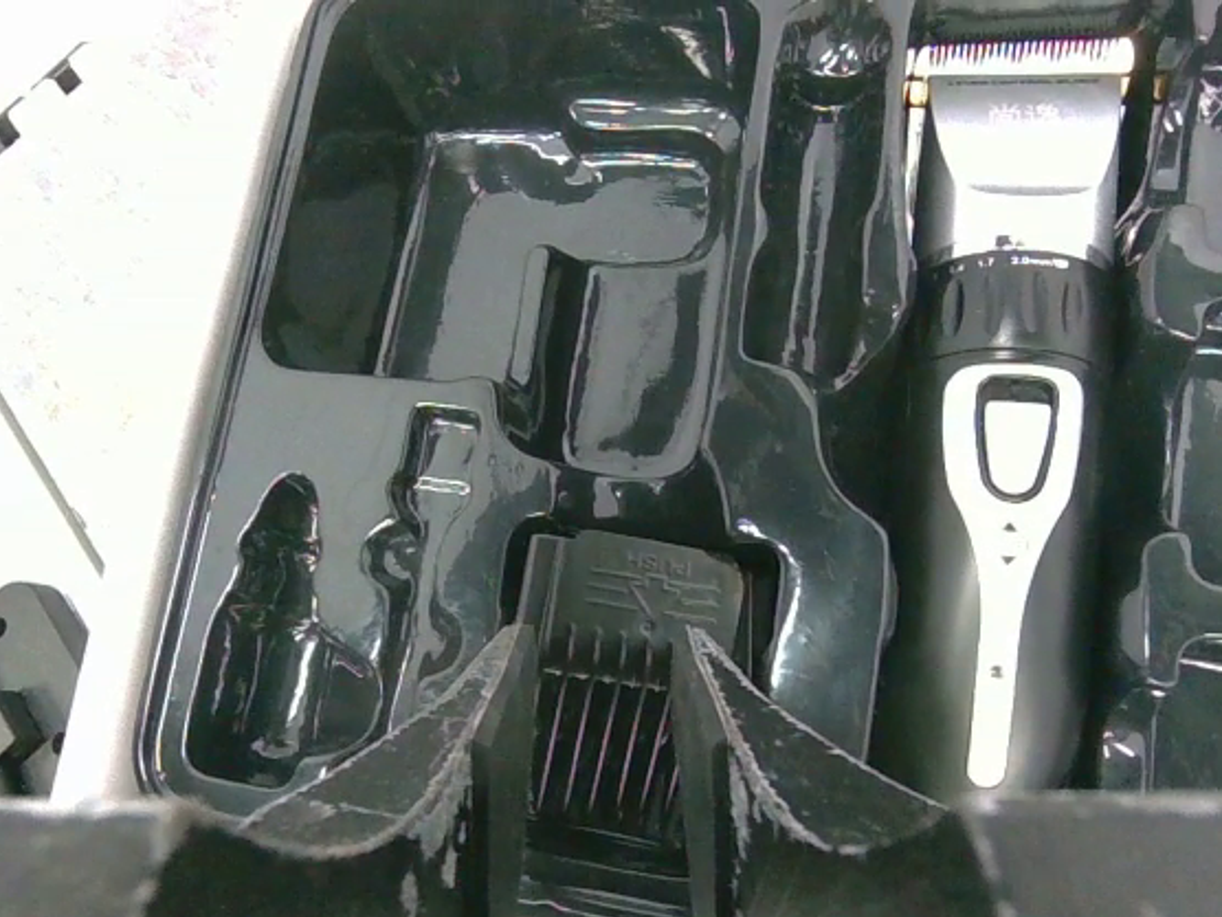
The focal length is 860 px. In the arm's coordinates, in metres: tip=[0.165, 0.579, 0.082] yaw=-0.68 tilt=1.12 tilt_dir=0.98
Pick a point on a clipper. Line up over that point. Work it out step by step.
Clipper: at (1012, 122)
Where the gripper would land: (619, 657)
Gap right in the image ~ 0.082 m
Gap up in the image ~ 0.105 m
Image right, in the arm's axes = (cos(yaw), sin(yaw)) = (cos(-0.68), sin(-0.68)) = (0.778, -0.629)
Image up, in the arm's axes = (-sin(yaw), cos(yaw)) = (0.629, 0.778)
Move = gap right * image right + gap up * image up = 0.082 * (0.778, -0.629) + 0.105 * (0.629, 0.778) = (0.130, 0.030) m
New position = tip + move = (0.165, 0.579) + (0.130, 0.030) = (0.295, 0.609) m
Distance to move = sqrt(0.130**2 + 0.030**2) = 0.133 m
Lined up before the move (within 0.02 m)? 0.133 >= 0.02, so no
